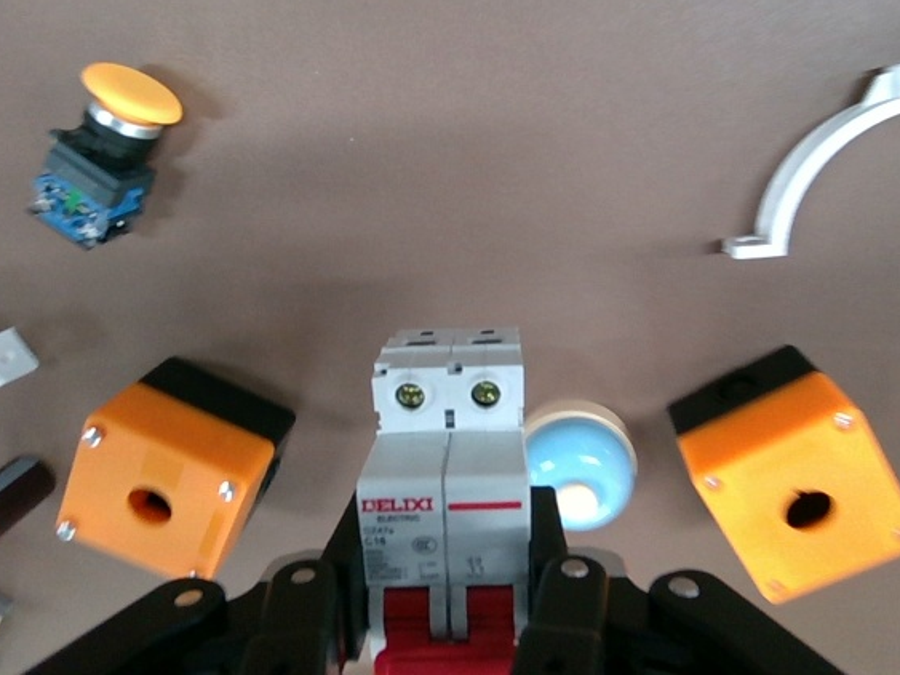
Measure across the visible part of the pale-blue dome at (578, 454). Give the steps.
True span ≈ 6.4 cm
Edges: (563, 400), (600, 527)
Span in the image = √((600 - 563)² + (527 - 400)²) = 132 px
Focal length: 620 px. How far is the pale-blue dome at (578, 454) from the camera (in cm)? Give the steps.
Depth = focal length × true span / span in the image = 620 × 6.4 / 132 = 30.1 cm
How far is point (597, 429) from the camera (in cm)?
30.4
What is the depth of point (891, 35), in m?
0.257
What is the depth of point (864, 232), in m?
0.285
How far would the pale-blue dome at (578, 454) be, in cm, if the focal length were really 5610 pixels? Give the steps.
Depth = focal length × true span / span in the image = 5610 × 6.4 / 132 = 272.0 cm
